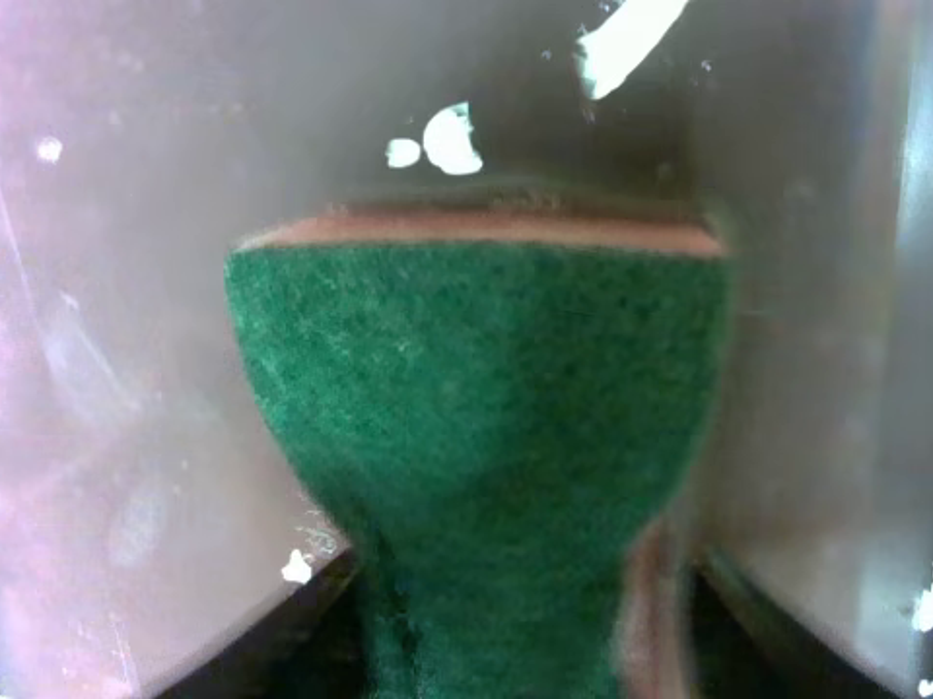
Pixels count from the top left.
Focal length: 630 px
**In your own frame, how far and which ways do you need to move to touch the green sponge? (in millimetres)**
left by 5, up by 41 and back by 12

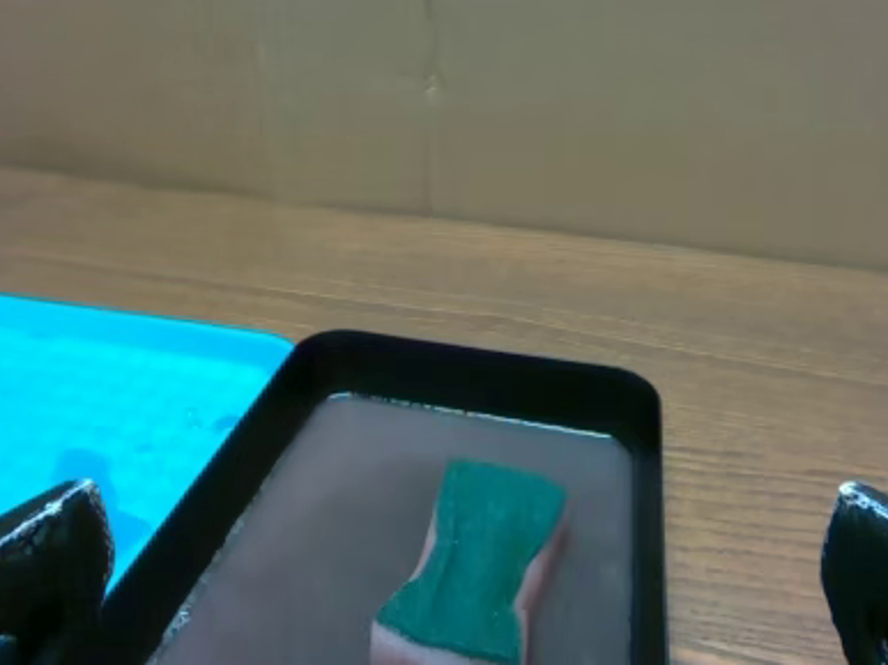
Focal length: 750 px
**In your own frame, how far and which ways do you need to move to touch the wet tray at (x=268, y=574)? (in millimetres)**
left by 81, down by 179 and forward by 151

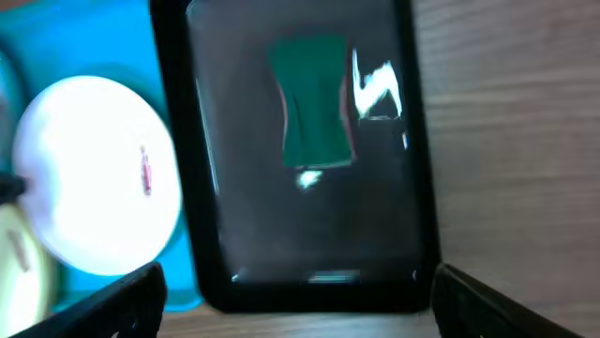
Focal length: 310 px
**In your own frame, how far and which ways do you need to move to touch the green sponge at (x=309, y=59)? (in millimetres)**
right by 8, up by 51 and forward by 157

